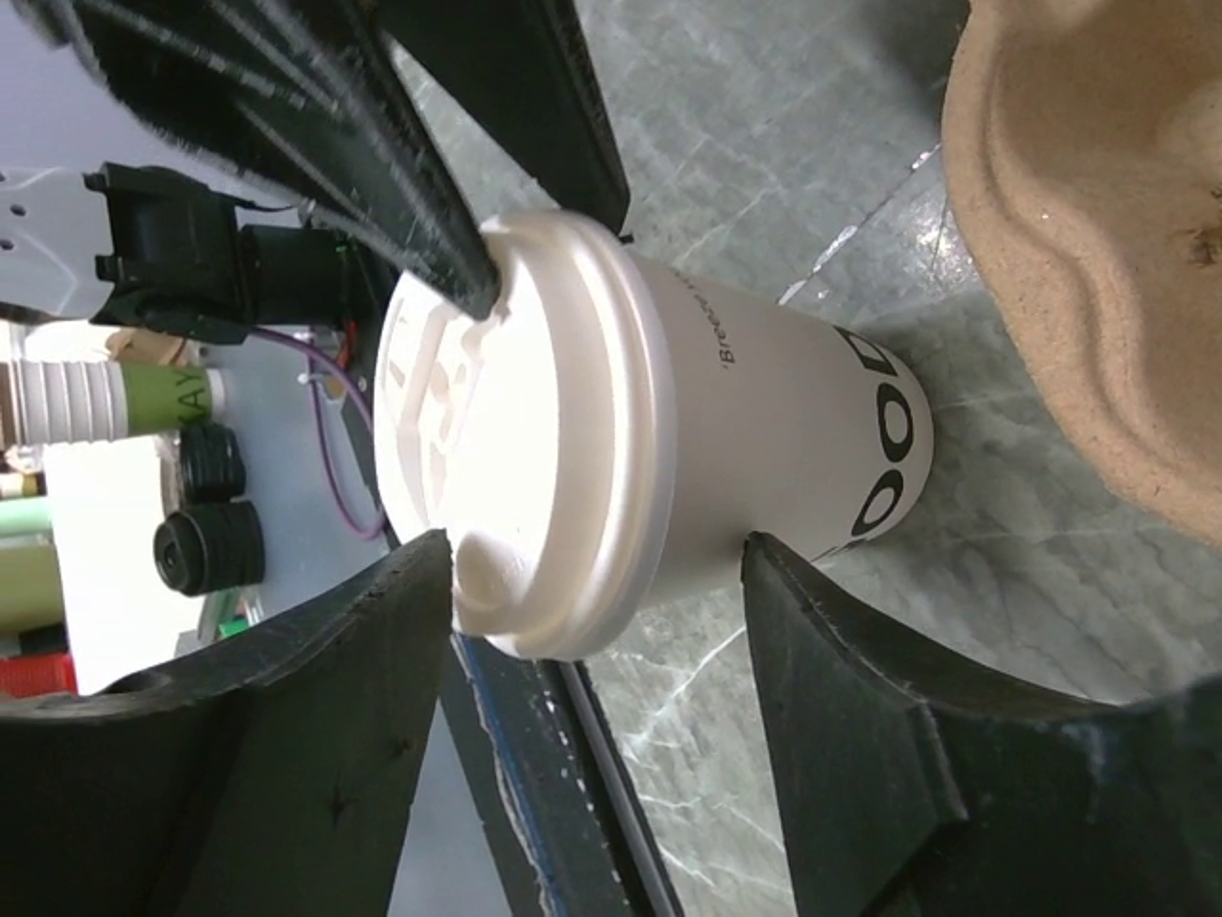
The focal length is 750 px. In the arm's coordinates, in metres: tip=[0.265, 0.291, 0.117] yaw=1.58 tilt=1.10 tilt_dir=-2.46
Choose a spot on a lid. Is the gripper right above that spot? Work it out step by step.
Lid: pixel (524, 425)
Going straight down, the gripper lands at: (598, 547)
Offset right in the picture ≈ 0.007 m, ignoring height (the point only appears left of the landing spot because of the viewpoint)
Offset up in the picture ≈ 0.026 m
Picture right, in the arm's axes = (cos(yaw), sin(yaw)) = (cos(1.58), sin(1.58)) = (-0.009, 1.000)
Picture up, in the arm's axes = (-sin(yaw), cos(yaw)) = (-1.000, -0.009)
Move = offset right × picture right + offset up × picture up = 0.007 × (-0.009, 1.000) + 0.026 × (-1.000, -0.009) = (-0.026, 0.007) m
Target = tip + move = (0.265, 0.291) + (-0.026, 0.007) = (0.239, 0.298) m
Length of the move = √((-0.026)² + 0.007²) = 0.027 m
Lined up (within 0.02 m)? 0.027 ≥ 0.02, so no
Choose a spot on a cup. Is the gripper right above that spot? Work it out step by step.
Cup: pixel (638, 415)
Going straight down, the gripper lands at: (598, 547)
Offset right in the picture ≈ 0.025 m
Offset up in the picture ≈ 0.028 m
Picture right, in the arm's axes = (cos(yaw), sin(yaw)) = (cos(1.58), sin(1.58)) = (-0.009, 1.000)
Picture up, in the arm's axes = (-sin(yaw), cos(yaw)) = (-1.000, -0.009)
Move = offset right × picture right + offset up × picture up = 0.025 × (-0.009, 1.000) + 0.028 × (-1.000, -0.009) = (-0.028, 0.025) m
Target = tip + move = (0.265, 0.291) + (-0.028, 0.025) = (0.237, 0.316) m
Length of the move = √((-0.028)² + 0.025²) = 0.038 m
Lined up (within 0.02 m)? 0.038 ≥ 0.02, so no
